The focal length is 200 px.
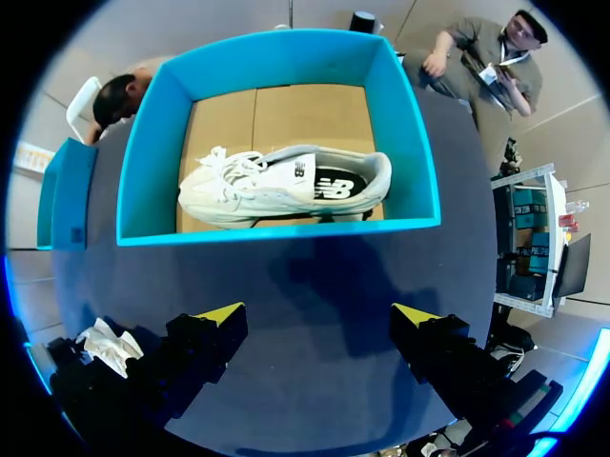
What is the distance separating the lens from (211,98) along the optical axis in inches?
11.58

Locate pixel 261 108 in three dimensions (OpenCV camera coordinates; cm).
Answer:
(-10.4, -23.0, 30.3)

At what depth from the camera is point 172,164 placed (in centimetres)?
26.8

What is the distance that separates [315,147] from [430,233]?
0.826 feet

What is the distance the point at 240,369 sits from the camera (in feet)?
0.949

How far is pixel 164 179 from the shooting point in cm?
24.8

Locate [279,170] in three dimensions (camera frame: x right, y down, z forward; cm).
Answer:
(-4.2, -6.9, 20.9)

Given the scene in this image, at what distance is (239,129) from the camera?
299 mm

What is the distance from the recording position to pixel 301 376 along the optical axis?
0.974 feet

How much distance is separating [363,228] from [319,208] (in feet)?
0.207

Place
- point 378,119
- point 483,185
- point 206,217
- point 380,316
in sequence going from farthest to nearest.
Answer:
1. point 483,185
2. point 380,316
3. point 378,119
4. point 206,217

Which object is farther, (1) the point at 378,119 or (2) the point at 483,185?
(2) the point at 483,185

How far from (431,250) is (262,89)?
438mm

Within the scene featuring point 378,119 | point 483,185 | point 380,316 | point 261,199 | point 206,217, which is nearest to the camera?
point 261,199

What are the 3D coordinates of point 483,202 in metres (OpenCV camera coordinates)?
(0.373, -0.072, 0.336)

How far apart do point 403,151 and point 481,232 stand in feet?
0.945

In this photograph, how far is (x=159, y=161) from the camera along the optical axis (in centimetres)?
22.8

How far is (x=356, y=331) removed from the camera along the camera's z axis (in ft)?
1.006

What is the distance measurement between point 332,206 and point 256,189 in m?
0.083

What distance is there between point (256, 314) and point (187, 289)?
135 millimetres

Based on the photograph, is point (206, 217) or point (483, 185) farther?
point (483, 185)

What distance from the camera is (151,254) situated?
0.933ft

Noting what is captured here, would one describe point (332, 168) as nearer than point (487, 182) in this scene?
Yes
